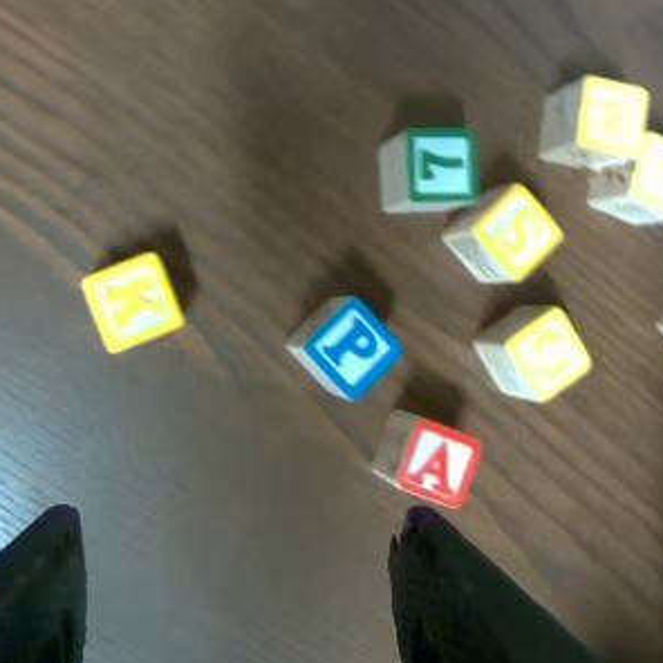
> To get the yellow block located at (x=131, y=299) to the horizontal middle of the wrist-camera image, which way does it need to be moved sideways?
right
> From this view, does the cube located at (x=346, y=348) appear wider than 25 mm? Answer yes or no.
Yes.
> What horizontal direction, left or right, takes the yellow block located at (x=131, y=299) to the cube located at (x=346, y=348) in this picture?
right
> If the fingers spread to 50 mm, is the yellow block located at (x=131, y=299) narrow enough for them? Answer yes or no.
Yes.
> To get to the cube located at (x=346, y=348), must the wooden block located at (x=529, y=348) move right or left in the picture?
left
> Fingers open to 20 mm. Is the wooden block located at (x=529, y=348) narrow enough for them? Answer yes or no.
No.
